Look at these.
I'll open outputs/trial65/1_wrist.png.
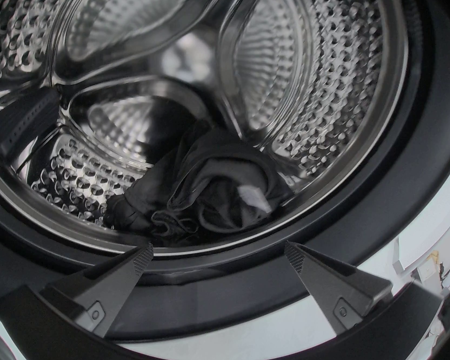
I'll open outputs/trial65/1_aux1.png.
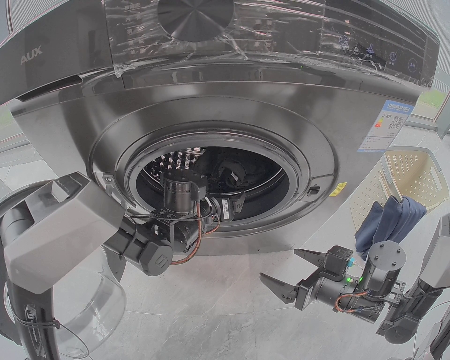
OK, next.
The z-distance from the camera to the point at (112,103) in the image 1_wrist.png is 17.9cm.
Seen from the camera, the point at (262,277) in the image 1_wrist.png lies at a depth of 11.8cm.
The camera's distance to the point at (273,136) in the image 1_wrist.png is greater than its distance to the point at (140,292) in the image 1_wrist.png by 25.3cm.
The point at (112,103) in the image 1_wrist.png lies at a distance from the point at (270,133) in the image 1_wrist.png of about 34.6cm.
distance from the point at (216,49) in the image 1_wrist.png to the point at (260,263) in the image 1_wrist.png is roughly 28.4cm
